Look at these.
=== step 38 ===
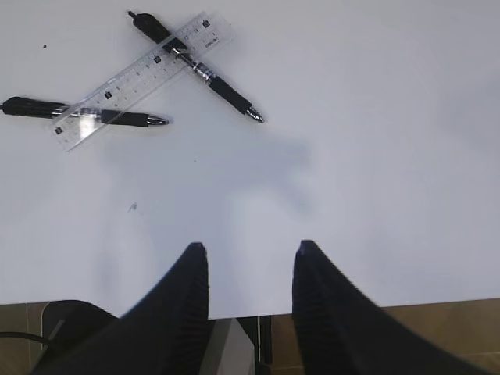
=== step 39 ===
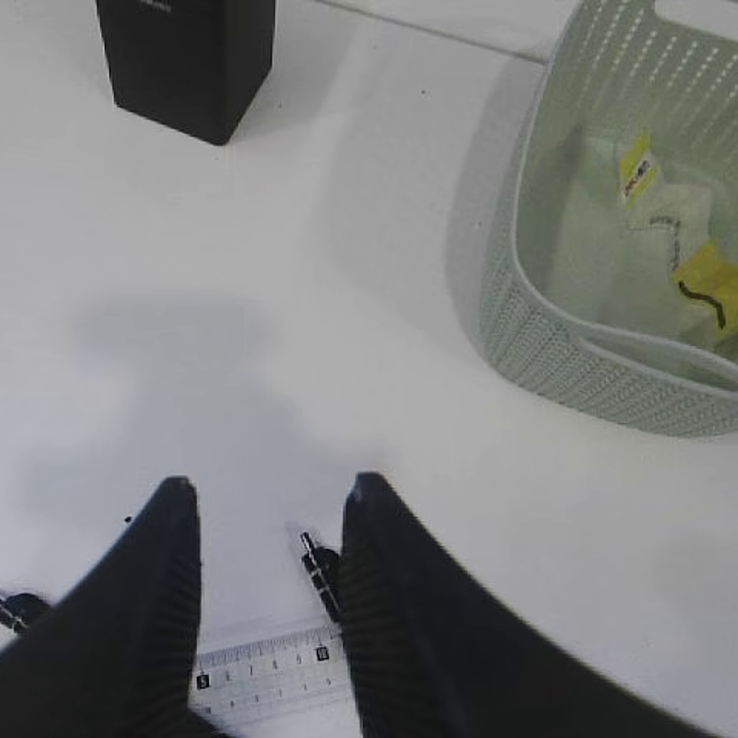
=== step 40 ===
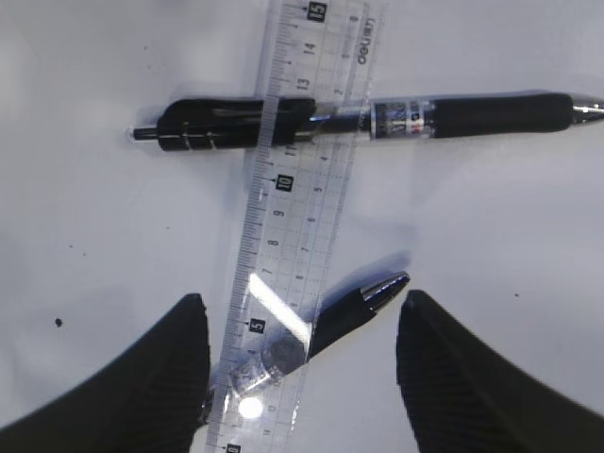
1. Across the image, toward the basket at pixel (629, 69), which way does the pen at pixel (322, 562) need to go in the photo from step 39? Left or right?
right
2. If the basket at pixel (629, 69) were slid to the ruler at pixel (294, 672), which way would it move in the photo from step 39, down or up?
down
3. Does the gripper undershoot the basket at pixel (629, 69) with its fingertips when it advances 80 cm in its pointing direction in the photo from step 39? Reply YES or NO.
NO
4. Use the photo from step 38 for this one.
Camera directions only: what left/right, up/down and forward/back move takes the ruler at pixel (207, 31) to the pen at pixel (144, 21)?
left by 5.2 cm, up by 0.9 cm, forward by 0.3 cm
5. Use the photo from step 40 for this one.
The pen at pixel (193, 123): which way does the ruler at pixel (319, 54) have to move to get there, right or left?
left
